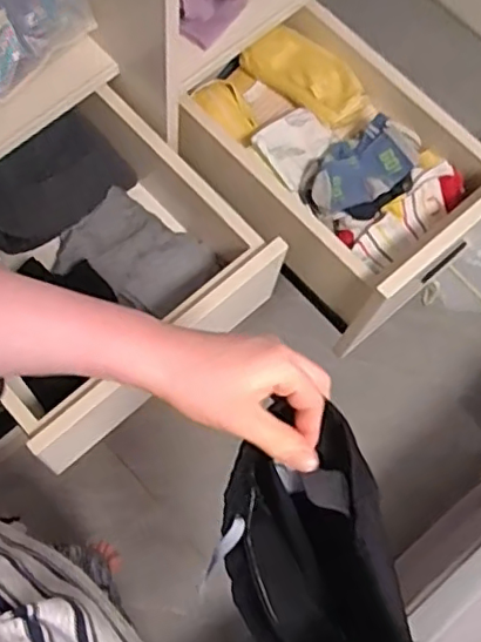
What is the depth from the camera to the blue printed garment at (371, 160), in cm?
89.5
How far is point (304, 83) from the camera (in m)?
0.923
